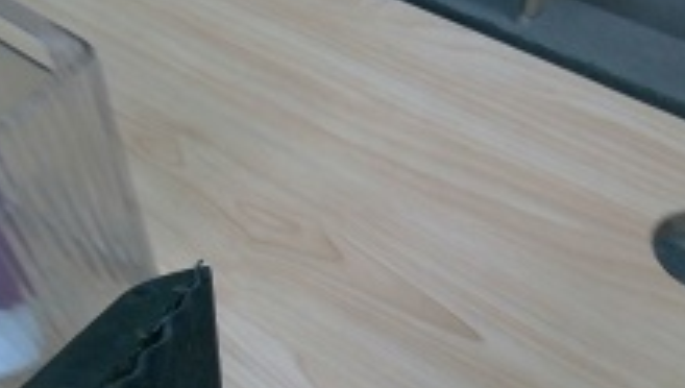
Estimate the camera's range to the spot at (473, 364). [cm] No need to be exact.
27 cm
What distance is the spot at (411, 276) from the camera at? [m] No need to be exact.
0.30 m
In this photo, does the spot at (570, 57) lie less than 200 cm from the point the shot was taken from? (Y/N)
Y
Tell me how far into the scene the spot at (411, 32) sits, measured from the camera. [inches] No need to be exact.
17 in
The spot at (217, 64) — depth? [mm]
404 mm
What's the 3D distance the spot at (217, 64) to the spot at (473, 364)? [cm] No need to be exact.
23 cm
